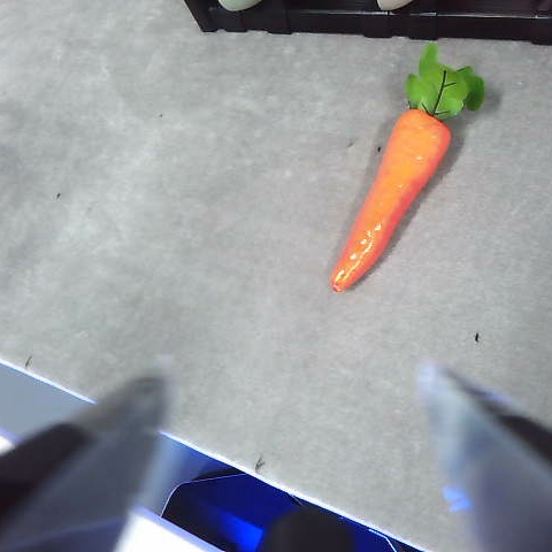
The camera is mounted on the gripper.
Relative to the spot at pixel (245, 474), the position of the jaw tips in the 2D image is higher.
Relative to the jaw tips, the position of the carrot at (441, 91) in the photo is higher.
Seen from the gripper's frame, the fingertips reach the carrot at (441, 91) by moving 9.7 centimetres right, 6.1 centimetres up and 26.1 centimetres forward.
